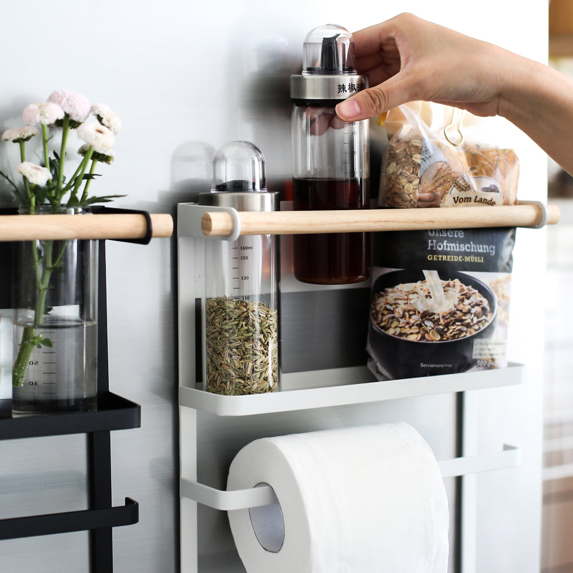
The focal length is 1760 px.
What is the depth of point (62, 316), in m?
0.99
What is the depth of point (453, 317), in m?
1.10
